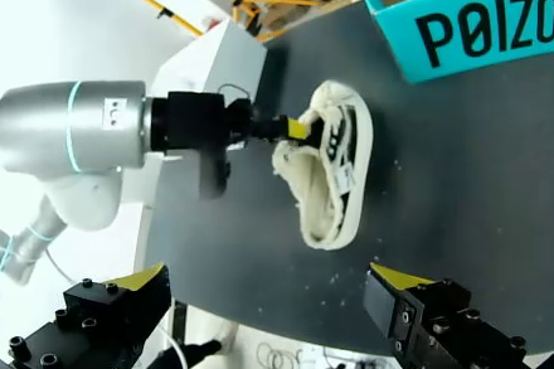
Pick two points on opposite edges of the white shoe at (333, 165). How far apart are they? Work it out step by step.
Real size ≈ 13.4 cm
Opposite edges: (274, 156), (367, 171)
Size in the image = √((367 − 274)² + (171 − 156)²) = 94 px
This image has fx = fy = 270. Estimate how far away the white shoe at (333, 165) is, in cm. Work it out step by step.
Distance = focal length × real size / size in the image = 270 × 13.4 / 94 = 38.5 cm
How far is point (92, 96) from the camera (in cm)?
20.6
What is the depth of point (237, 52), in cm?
57.6
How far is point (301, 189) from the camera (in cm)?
36.9
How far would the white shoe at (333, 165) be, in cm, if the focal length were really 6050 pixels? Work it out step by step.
Distance = focal length × real size / size in the image = 6050 × 13.4 / 94 = 862.4 cm
